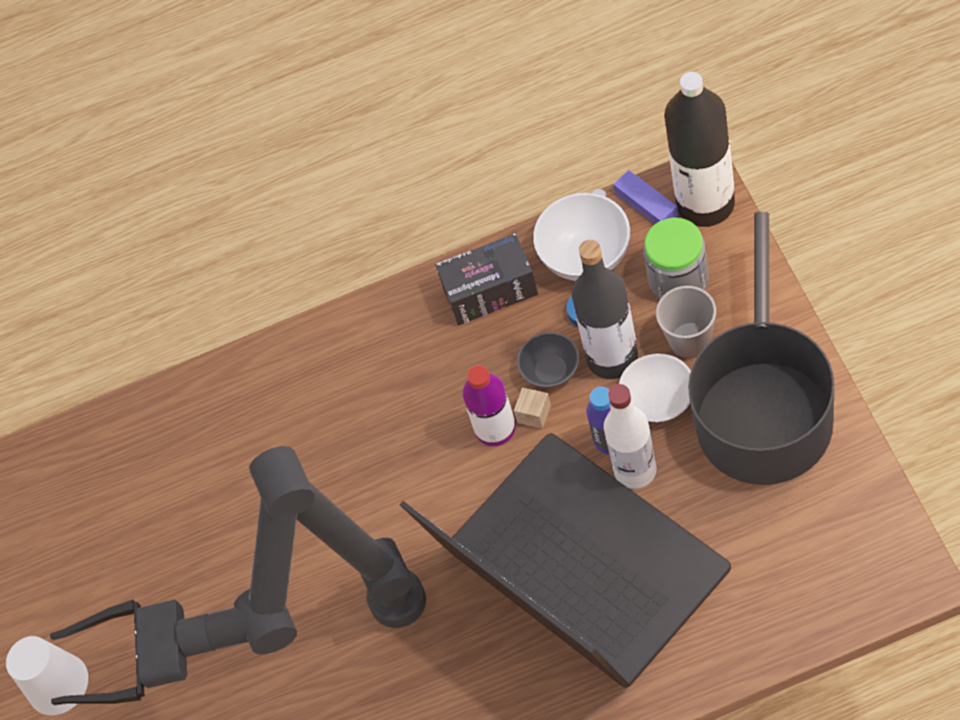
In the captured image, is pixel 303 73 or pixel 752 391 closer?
pixel 752 391

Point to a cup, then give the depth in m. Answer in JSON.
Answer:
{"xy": [687, 319], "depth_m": 3.258}

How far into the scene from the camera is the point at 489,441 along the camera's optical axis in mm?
3208

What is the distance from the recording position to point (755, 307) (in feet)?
10.280

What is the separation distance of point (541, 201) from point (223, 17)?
0.805 meters

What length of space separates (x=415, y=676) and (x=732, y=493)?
510mm

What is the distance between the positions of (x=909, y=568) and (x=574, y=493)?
18.66 inches

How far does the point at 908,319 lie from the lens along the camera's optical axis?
12.793 feet

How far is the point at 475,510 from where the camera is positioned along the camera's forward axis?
10.420 ft

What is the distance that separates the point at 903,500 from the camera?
3083 mm

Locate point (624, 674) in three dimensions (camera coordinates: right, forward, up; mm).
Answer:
(194, 3011, -423)

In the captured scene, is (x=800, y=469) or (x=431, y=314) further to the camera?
(x=431, y=314)

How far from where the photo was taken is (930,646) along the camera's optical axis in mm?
3608

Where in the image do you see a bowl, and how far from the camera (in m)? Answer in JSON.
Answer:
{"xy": [577, 227], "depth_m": 3.365}

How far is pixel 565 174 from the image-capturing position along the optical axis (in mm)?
4154

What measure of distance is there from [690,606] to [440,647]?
34.8 cm

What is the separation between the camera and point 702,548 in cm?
308.2

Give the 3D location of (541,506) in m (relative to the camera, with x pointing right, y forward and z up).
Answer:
(0.087, 3.149, -0.206)

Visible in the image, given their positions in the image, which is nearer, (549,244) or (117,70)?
(549,244)
